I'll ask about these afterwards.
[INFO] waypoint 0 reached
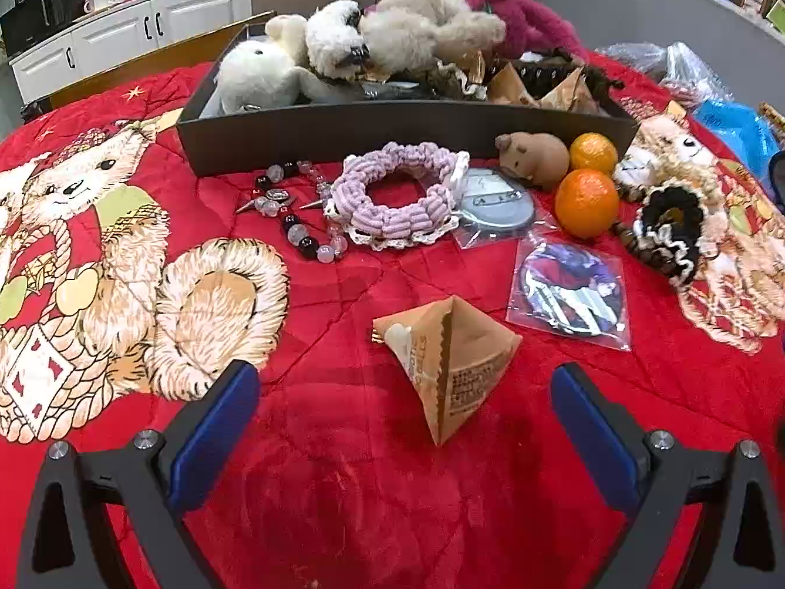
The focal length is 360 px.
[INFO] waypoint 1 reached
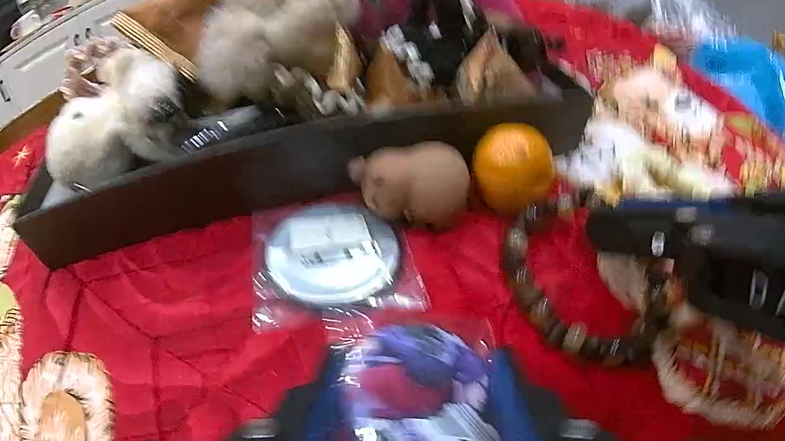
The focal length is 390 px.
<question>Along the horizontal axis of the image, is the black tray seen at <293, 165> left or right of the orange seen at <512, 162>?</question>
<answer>left</answer>
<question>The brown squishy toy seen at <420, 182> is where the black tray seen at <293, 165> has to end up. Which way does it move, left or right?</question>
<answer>right</answer>
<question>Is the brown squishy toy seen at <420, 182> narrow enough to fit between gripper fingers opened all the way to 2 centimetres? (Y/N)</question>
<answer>N</answer>
